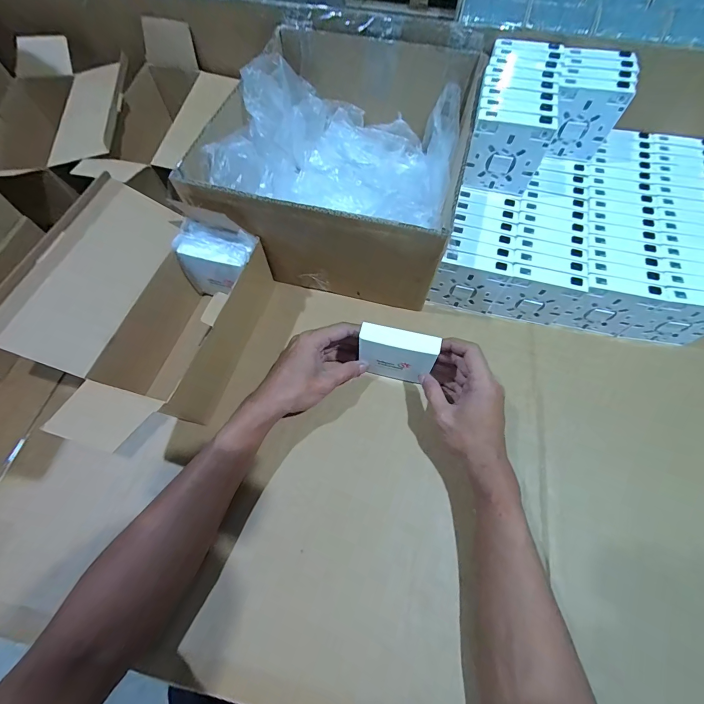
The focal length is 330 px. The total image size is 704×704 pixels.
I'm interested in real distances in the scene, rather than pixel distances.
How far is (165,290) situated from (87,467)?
0.716ft

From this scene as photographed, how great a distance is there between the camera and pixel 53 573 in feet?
1.096

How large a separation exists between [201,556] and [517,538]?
29.3cm

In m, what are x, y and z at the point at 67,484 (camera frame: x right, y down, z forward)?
(-0.315, 0.146, 0.369)

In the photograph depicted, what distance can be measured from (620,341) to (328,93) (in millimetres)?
574

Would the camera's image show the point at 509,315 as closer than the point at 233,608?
No

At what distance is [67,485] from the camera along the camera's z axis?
36.9cm

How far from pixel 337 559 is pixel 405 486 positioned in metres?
0.101

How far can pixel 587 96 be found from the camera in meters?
0.400

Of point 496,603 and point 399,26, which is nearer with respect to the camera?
point 496,603

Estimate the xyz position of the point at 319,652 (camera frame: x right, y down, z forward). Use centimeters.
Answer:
(-3.0, 27.7, 30.7)

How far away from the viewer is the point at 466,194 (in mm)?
440

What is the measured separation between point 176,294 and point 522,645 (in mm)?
487

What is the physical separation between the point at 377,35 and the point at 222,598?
2.317 feet

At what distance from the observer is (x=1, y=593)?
0.325 meters

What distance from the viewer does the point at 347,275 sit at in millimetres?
433

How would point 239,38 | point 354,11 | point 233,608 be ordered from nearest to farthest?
1. point 233,608
2. point 354,11
3. point 239,38

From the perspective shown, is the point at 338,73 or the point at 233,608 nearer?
the point at 233,608

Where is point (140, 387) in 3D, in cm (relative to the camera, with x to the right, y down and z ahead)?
(-25.5, 4.2, 40.2)

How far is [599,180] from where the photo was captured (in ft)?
1.491

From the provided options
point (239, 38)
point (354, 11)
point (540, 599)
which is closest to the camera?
point (540, 599)

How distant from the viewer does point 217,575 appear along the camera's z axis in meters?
0.333

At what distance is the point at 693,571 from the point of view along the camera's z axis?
0.362 m
